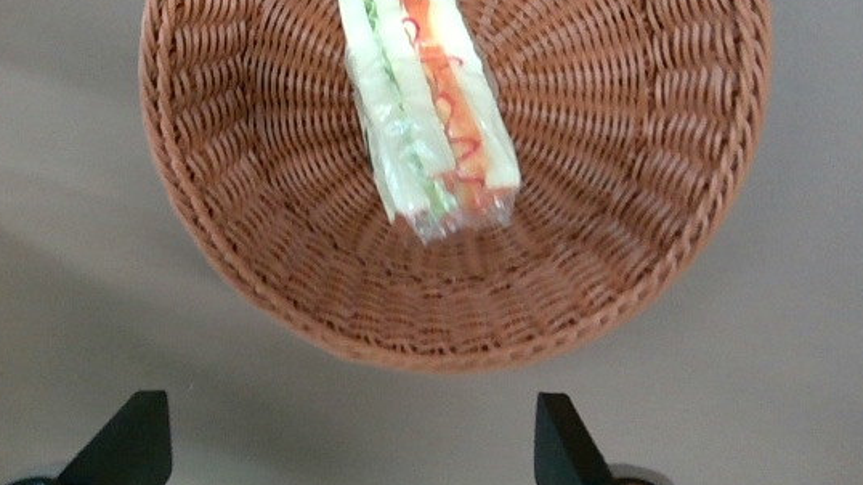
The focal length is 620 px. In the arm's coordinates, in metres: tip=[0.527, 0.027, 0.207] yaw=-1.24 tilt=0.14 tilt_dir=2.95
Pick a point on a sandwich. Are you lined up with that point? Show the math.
Sandwich: pixel (424, 90)
Spot straight below the gripper: (405, 191)
Gap right in the image: about 0.013 m
Gap up in the image: about 0.069 m
Image right, in the arm's axes = (cos(yaw), sin(yaw)) = (cos(-1.24), sin(-1.24)) = (0.325, -0.946)
Image up, in the arm's axes = (-sin(yaw), cos(yaw)) = (0.946, 0.325)
Move = gap right * image right + gap up * image up = 0.013 * (0.325, -0.946) + 0.069 * (0.946, 0.325) = (0.069, 0.010) m
New position = tip + move = (0.527, 0.027) + (0.069, 0.010) = (0.596, 0.037) m
Distance to move = sqrt(0.069^2 + 0.010^2) = 0.070 m
Lined up (within 0.02 m)? 0.070 >= 0.02, so no
